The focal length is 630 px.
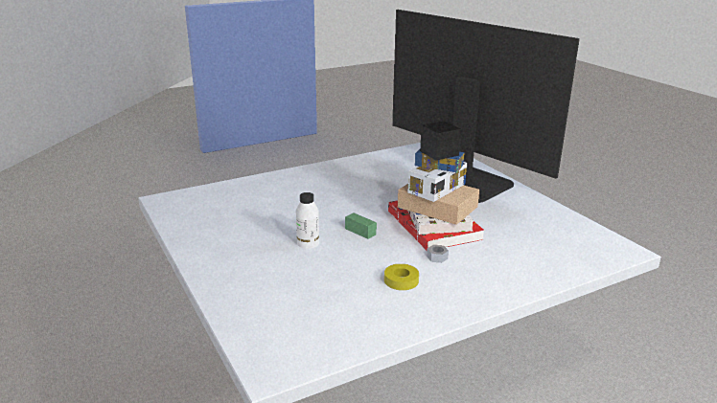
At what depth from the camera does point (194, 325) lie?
2454mm

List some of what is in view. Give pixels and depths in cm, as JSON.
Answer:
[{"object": "monitor", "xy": [485, 91], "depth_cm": 153.8}, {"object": "bottle", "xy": [307, 222], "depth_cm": 133.0}, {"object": "box", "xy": [442, 207], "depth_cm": 136.0}, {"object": "block", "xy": [360, 225], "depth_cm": 139.6}]

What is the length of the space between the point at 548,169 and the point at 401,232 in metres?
0.378

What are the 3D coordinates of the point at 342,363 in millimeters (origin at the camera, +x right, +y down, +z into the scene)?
(-25, 262, 1024)

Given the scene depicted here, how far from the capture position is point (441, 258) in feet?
4.274

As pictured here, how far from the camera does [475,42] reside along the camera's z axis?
151.6 centimetres

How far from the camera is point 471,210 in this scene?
4.606 ft

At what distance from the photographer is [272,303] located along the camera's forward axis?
117.2 centimetres

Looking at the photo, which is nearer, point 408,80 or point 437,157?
point 437,157

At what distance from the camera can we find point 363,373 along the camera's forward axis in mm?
1036

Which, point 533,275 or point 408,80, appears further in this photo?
point 408,80

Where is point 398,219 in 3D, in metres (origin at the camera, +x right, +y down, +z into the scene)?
(0.092, 0.042, 1.471)

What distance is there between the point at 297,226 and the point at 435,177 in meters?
0.310

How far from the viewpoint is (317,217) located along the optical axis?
1343 mm

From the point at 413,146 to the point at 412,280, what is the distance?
0.773 metres

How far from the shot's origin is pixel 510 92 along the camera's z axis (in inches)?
58.61

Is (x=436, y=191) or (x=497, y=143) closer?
(x=436, y=191)

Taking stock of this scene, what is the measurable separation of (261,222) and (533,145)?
65.9cm
